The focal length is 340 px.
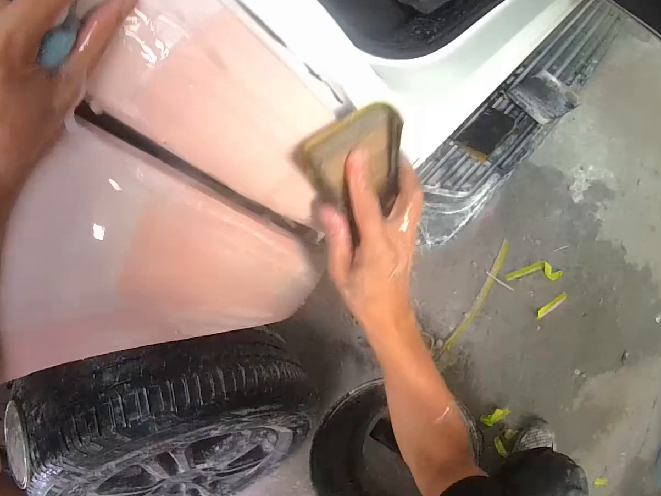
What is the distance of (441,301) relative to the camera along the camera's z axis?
0.86 metres

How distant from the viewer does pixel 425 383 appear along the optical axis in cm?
32.4

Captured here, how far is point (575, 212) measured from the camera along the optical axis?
0.75 meters

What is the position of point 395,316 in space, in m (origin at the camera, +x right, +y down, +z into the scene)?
(0.063, 0.065, 0.315)

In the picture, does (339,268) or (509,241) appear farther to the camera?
(509,241)

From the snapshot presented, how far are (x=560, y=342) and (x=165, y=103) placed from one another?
2.902 feet

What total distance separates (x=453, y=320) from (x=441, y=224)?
1.288ft

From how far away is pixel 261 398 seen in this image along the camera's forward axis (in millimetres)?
482

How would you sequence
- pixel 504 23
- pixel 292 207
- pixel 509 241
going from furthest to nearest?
pixel 509 241 → pixel 504 23 → pixel 292 207

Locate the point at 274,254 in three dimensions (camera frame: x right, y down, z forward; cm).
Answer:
(-5.6, 0.6, 33.3)

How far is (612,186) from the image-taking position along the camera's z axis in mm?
709

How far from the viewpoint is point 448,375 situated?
762 millimetres

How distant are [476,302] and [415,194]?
63.4cm

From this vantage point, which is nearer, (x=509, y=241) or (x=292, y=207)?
(x=292, y=207)

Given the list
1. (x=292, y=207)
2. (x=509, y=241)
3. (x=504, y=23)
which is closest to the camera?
(x=292, y=207)

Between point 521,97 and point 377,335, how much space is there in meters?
0.54

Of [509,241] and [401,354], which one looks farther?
[509,241]

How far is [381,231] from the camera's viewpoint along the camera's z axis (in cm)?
28.0

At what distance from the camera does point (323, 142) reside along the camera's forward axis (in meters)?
0.25

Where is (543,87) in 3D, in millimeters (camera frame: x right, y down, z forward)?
(419, -324, 513)

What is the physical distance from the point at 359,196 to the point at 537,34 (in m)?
0.54

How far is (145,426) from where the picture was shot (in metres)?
0.35

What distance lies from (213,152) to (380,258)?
157mm
